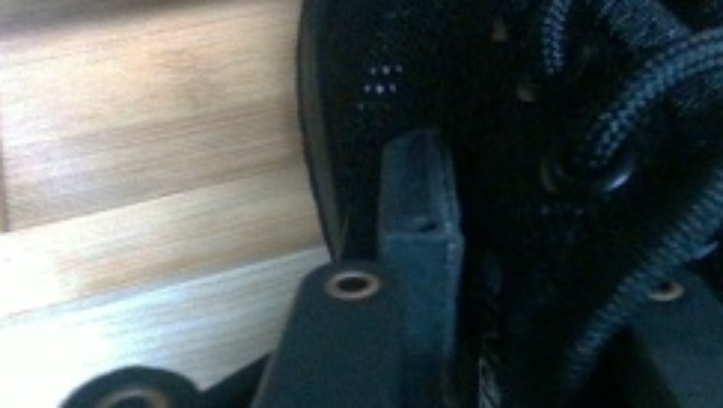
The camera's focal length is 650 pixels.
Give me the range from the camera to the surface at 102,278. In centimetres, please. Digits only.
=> 15.8
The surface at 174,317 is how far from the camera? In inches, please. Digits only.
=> 6.4
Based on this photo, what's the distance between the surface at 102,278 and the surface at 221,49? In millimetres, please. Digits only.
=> 70
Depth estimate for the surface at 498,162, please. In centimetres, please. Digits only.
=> 9.1
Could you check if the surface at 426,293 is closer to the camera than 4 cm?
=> no
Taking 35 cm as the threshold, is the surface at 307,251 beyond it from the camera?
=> no
